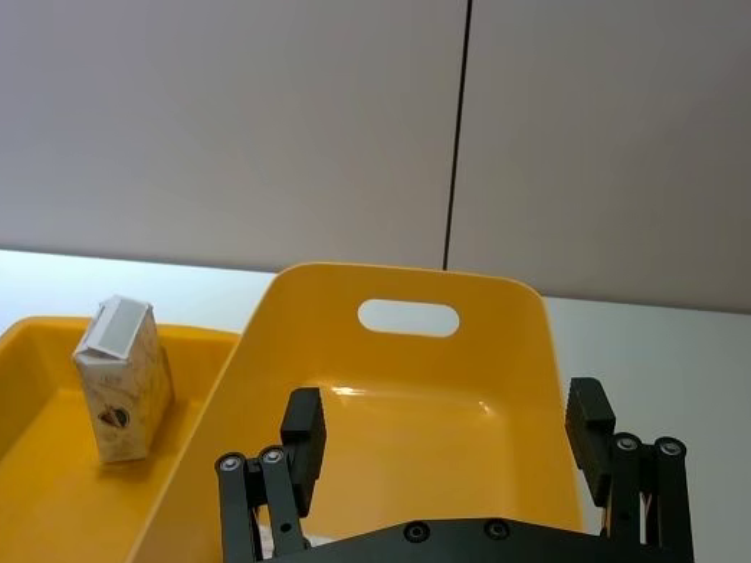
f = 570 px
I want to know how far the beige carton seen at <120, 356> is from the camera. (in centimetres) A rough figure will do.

approx. 35 cm

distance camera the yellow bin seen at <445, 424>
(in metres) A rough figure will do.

approx. 0.46 m

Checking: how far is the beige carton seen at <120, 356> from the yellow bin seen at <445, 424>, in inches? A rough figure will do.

approx. 9 in

